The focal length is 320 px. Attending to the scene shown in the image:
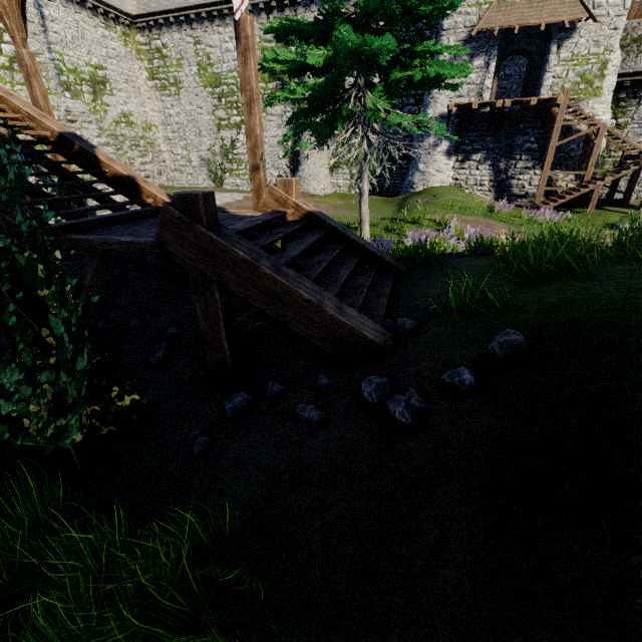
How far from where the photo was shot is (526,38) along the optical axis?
19.6 m

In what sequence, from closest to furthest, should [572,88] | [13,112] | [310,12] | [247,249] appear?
[247,249] → [13,112] → [572,88] → [310,12]

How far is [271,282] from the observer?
12.4 ft

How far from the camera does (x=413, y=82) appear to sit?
814cm

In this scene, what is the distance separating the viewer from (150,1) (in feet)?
84.7

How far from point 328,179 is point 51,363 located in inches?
1107

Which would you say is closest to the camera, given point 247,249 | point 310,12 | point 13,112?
point 247,249

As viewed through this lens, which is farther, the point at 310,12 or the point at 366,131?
the point at 310,12

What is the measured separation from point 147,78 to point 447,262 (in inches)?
1397

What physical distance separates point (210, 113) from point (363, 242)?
3010cm

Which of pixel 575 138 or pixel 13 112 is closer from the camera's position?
pixel 13 112

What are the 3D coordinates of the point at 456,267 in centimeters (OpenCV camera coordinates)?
(243, -96, 574)

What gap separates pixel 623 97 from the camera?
20578 millimetres

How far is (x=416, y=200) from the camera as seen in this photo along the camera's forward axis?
847 inches

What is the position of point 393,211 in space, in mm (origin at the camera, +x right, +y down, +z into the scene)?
(4811, -7266, 21234)

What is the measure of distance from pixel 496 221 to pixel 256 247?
14.1m

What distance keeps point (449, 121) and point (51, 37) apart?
90.3 feet

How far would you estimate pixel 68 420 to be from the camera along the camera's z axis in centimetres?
349

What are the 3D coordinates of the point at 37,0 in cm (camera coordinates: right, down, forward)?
(-1826, -2066, 2069)

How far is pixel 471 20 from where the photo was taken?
19359 millimetres

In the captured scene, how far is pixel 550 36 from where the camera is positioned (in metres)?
18.9

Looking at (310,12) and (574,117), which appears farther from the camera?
(310,12)

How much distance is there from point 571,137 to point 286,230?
22547 millimetres
